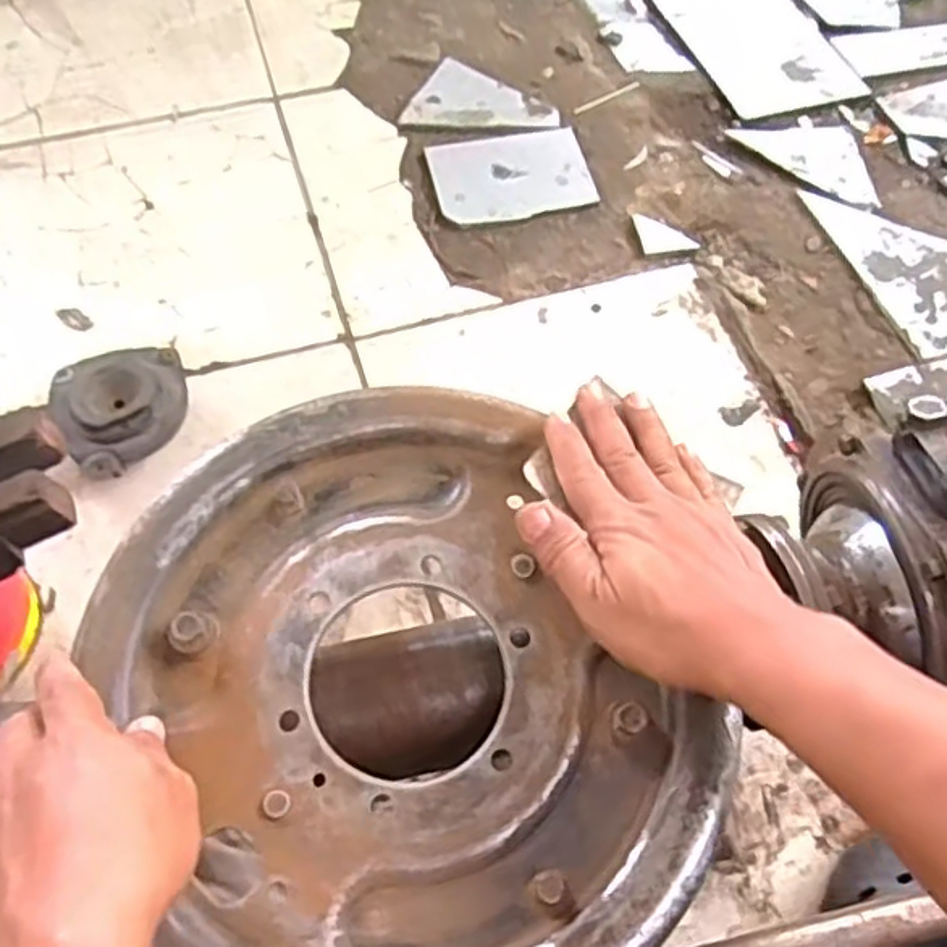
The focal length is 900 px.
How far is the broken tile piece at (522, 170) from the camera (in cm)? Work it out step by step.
Opposite edges: (433, 190), (588, 167)
Actual size: about 19.5 cm
Apparent size = sqrt((588 - 433)^2 + (190 - 167)^2) = 157 px
Distance from the camera = focal length * actual size / apparent size = 900 * 19.5 / 157 = 111.8 cm
